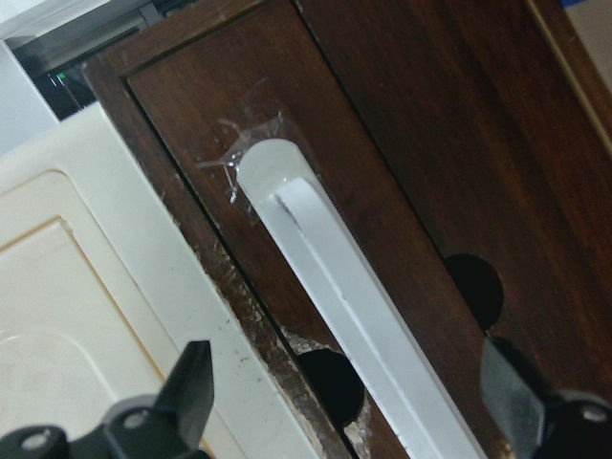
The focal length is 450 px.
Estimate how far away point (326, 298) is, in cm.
17.5
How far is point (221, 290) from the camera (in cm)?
19.1
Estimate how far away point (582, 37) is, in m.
0.21
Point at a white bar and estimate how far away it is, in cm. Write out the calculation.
Position in the image: (285, 193)
Edge pixels: (329, 326), (386, 291)
Size in the image = √((386 - 329)² + (326 - 291)²) = 67 px
Physical size ≈ 2.7 cm
Depth = focal length × physical size / size in the image = 450 × 2.7 / 67 = 18.1 cm
